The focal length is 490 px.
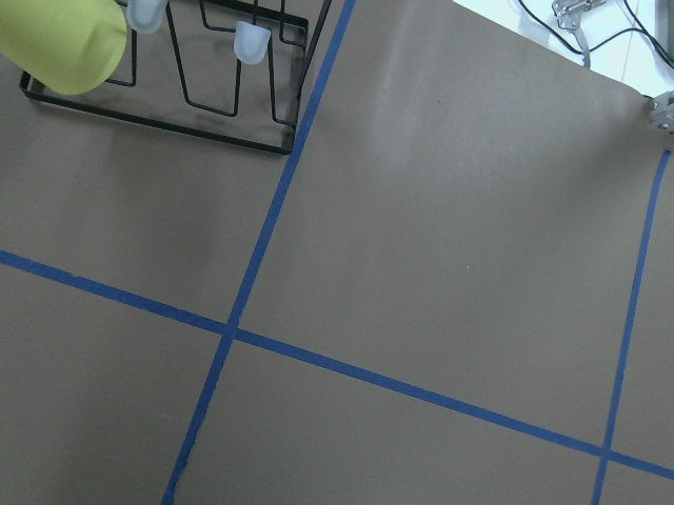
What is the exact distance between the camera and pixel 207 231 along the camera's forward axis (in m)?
0.432

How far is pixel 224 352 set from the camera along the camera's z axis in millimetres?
424

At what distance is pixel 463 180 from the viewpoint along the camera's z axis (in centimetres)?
49.8

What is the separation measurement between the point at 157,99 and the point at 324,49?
0.546 ft

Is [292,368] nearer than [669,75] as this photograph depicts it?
Yes

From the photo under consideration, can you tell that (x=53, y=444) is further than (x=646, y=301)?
No

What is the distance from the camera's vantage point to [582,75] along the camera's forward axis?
21.60 inches

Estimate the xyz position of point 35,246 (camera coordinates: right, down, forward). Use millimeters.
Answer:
(-246, -6, 398)

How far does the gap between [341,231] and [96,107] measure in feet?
0.779

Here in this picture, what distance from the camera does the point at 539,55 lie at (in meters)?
0.538

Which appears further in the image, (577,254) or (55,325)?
(577,254)

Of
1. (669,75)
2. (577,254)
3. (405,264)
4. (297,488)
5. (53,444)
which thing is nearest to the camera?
(53,444)

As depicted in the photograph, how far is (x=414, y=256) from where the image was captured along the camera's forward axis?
47.6 centimetres

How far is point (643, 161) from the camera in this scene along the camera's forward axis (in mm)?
555

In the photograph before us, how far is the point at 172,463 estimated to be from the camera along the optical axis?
404 mm

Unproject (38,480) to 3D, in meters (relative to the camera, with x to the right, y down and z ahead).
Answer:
(-0.233, 0.177, 0.379)

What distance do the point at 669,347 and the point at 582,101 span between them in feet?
0.946

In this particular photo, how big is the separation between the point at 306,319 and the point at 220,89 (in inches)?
8.82

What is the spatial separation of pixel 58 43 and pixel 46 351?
23.6cm

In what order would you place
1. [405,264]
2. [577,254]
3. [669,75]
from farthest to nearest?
[669,75], [577,254], [405,264]

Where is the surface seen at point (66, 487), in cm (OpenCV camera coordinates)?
(-21.3, 18.4, 38.3)

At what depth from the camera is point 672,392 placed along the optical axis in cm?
52.9

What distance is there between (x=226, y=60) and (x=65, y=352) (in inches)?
11.44
